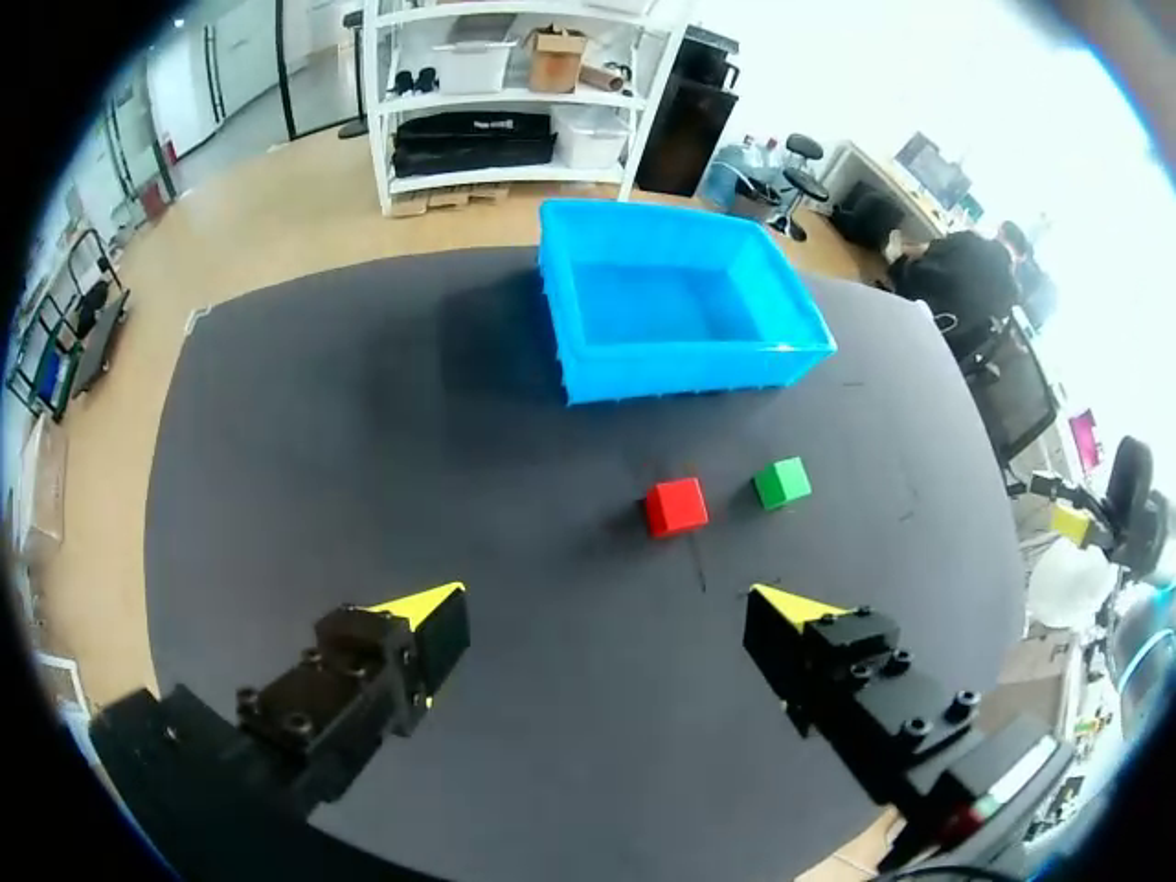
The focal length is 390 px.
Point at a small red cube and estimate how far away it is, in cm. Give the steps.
Position in the image: (675, 506)
Edge pixels: (647, 514), (703, 500)
Size in the image = sqrt((703 - 647)**2 + (514 - 500)**2) = 58 px
Actual size ~ 3.7 cm
Depth = focal length * actual size / size in the image = 390 * 3.7 / 58 = 24.9 cm
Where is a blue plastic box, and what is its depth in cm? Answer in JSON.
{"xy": [671, 302], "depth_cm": 34.3}
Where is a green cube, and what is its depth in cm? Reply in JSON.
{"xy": [781, 482], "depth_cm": 26.1}
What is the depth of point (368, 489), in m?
0.23
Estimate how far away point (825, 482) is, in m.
0.31
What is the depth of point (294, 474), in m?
0.21
